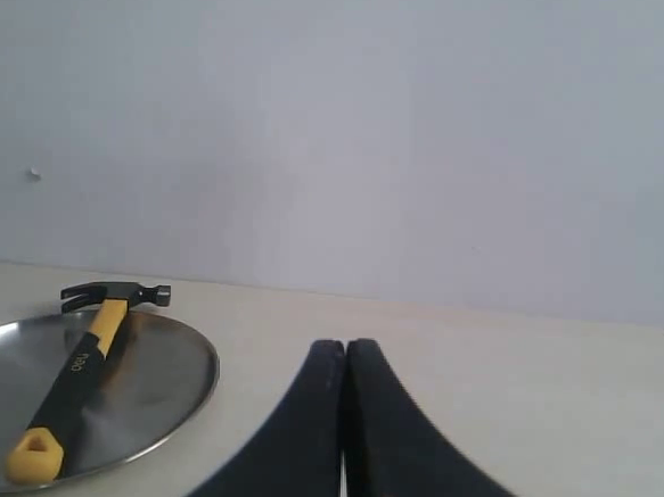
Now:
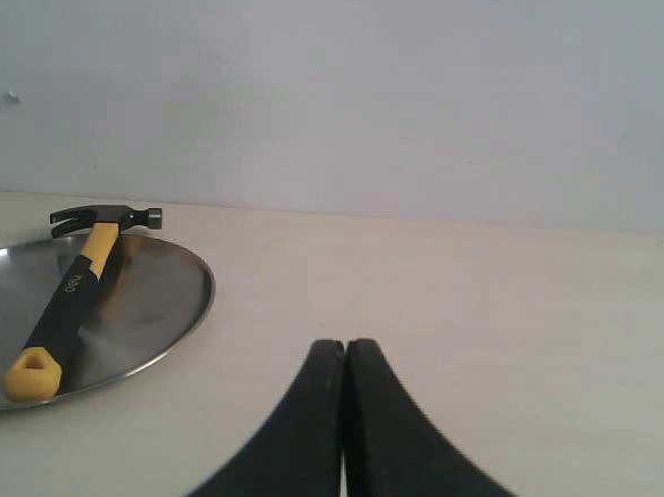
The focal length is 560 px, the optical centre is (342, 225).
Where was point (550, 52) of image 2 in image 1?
[549, 147]
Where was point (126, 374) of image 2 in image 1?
[128, 459]
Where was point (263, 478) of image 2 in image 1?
on the gripper
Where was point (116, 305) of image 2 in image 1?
[121, 384]
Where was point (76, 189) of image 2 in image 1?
[88, 264]
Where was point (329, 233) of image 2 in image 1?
[334, 314]
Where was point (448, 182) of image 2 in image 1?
[452, 266]
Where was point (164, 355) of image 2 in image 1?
[166, 439]
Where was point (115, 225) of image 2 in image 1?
[124, 302]
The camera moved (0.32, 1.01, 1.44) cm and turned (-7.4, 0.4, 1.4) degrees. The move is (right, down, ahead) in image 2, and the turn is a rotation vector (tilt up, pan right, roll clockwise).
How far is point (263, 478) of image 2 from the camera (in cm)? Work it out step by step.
In image 1: it moves with the camera, so can't triangulate
Depth ≈ 6.9 cm
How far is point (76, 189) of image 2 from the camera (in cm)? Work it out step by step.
In image 1: (88, 264)
Lens distortion: small
Corrected for the turn = (88, 264) rotated by (7.4, -0.4, -1.4) degrees = (84, 198)
Shift in y = 198 - 189 = 9 px, too small to triangulate
Depth ≈ 71.1 cm
